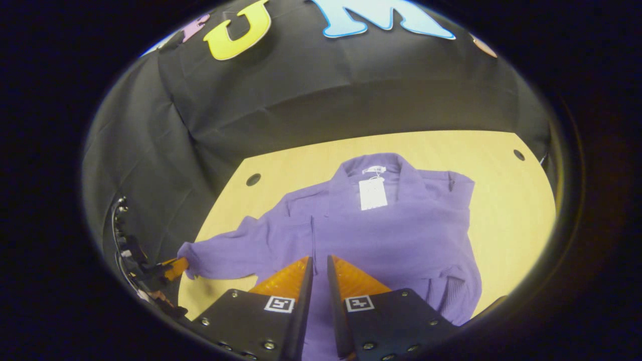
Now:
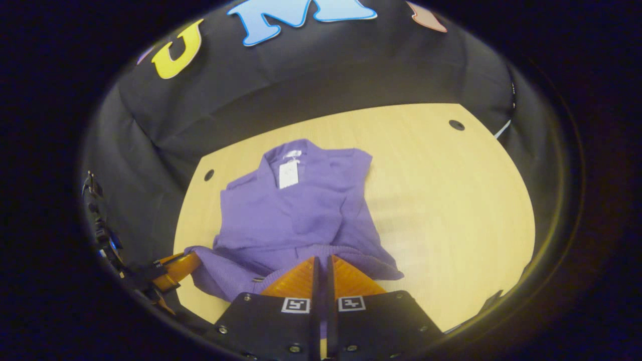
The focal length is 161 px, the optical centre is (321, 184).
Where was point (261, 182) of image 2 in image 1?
[335, 198]
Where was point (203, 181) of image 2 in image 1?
[244, 186]
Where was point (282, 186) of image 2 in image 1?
[364, 207]
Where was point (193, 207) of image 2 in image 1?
[228, 213]
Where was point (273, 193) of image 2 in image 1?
[352, 214]
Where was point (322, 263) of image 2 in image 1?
moved
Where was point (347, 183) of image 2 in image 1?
[449, 212]
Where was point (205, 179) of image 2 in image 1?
[248, 184]
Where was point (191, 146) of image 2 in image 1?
[235, 144]
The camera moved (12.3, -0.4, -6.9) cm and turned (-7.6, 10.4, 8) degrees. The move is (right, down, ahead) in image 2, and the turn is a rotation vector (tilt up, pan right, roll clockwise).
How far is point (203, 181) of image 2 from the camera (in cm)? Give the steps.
Match in image 1: (244, 186)
Lens distortion: too large to triangulate
Estimated depth ≈ 50.0 cm
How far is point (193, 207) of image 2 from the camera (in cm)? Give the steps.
Match in image 1: (228, 213)
Lens distortion: too large to triangulate
Estimated depth ≈ 43.3 cm
